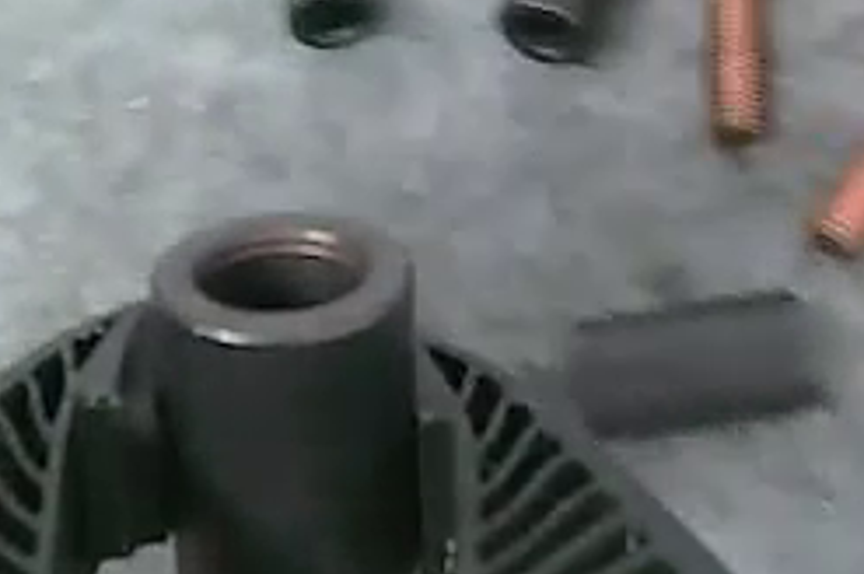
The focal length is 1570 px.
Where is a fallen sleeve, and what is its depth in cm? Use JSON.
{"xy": [697, 362], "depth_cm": 23.3}
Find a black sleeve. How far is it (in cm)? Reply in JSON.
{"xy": [278, 540], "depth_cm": 12.1}
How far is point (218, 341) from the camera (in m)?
0.115
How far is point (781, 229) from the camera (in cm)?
25.8
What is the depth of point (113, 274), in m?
0.274
